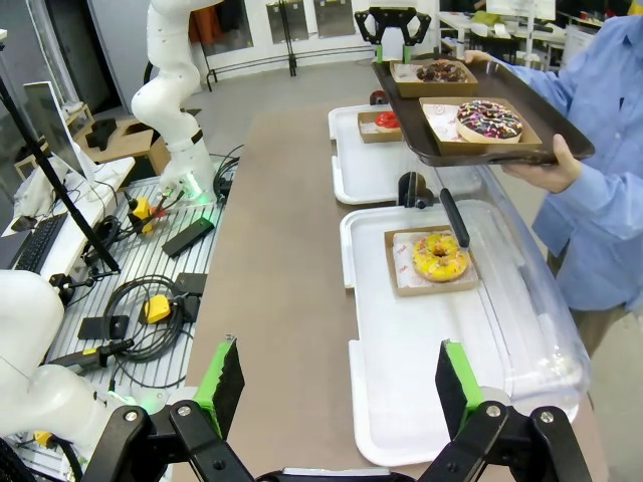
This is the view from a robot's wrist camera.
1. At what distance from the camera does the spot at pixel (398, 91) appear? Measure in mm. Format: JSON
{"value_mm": 599}
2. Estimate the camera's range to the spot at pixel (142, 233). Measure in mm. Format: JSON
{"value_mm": 1015}
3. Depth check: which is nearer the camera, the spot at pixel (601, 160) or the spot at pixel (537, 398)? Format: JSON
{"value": "spot at pixel (537, 398)"}
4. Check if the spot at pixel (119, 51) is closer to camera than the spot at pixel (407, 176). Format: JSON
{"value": false}
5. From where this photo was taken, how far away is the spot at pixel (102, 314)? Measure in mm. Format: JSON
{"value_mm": 803}
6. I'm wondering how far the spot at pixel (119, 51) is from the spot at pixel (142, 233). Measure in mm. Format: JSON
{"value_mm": 3574}
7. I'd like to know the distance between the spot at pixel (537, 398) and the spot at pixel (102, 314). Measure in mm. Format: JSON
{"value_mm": 923}
